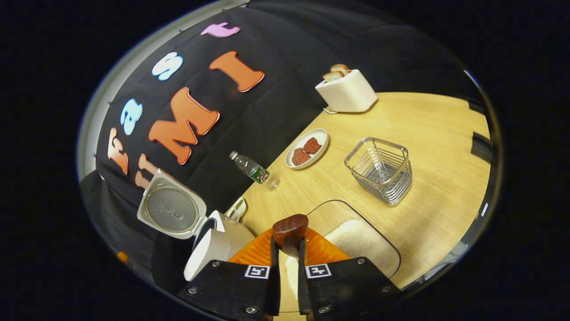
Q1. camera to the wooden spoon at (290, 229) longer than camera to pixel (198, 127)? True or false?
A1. False

